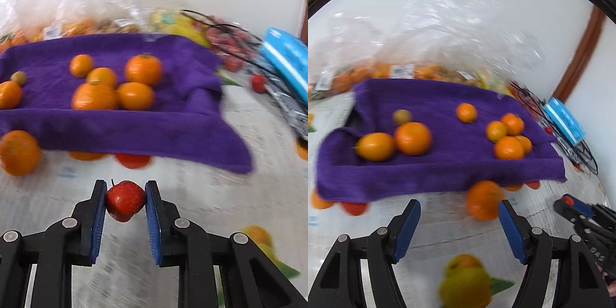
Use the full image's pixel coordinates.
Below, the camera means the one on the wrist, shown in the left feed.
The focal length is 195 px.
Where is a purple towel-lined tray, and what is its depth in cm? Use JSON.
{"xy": [122, 124], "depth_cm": 15.5}
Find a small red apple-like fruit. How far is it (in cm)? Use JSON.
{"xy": [124, 200], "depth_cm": 10.4}
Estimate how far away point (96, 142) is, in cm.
16.9
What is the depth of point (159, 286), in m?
0.098
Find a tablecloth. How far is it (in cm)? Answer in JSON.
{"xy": [201, 190], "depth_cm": 14.4}
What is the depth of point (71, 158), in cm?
17.4
